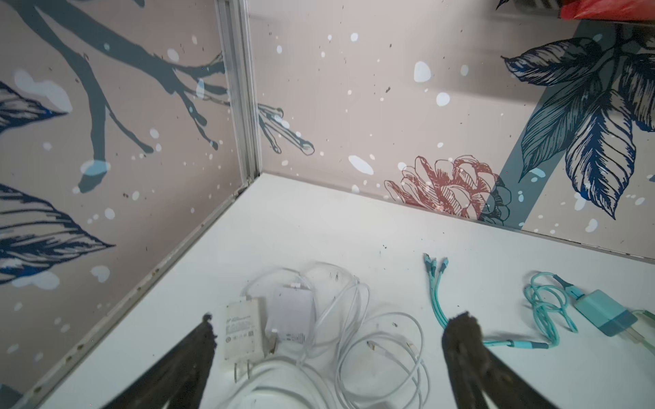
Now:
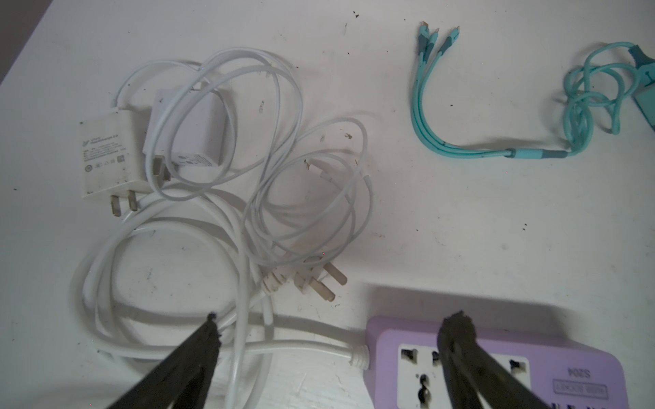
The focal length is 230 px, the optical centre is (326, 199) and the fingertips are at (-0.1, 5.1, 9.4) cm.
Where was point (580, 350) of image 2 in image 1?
out of view
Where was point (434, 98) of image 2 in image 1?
[445, 300]
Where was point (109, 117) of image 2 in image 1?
[245, 303]
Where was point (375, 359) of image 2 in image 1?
out of view
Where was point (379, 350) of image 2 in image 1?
out of view
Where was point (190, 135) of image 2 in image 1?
[298, 319]
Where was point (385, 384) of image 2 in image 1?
out of view
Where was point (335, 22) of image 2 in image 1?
[373, 249]
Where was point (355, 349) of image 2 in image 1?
out of view
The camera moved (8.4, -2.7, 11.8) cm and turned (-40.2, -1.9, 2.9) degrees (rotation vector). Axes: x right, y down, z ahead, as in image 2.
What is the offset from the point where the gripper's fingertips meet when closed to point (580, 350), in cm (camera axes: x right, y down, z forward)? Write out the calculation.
Match in image 1: out of view, so can't triangulate
Depth ≈ 15.1 cm
Right of the camera ≈ 16.7 cm
Down from the camera ≈ 9.3 cm
From the fingertips = (right, down, depth) − fingertips = (16.7, 9.3, 15.1) − (-0.1, 5.1, 9.4) = (16.8, 4.2, 5.7) cm
Would the fingertips close on that exact spot? no
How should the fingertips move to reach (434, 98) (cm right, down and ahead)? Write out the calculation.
Match in image 1: (445, 300)
Lens distortion: small, but non-square pixels can throw off triangulation
Depth ≈ 21.9 cm
Right of the camera ≈ 10.3 cm
Down from the camera ≈ -9.0 cm
From the fingertips = (right, down, depth) − fingertips = (10.3, -9.0, 21.9) − (-0.1, 5.1, 9.4) = (10.4, -14.1, 12.5) cm
Would the fingertips close on that exact spot? no
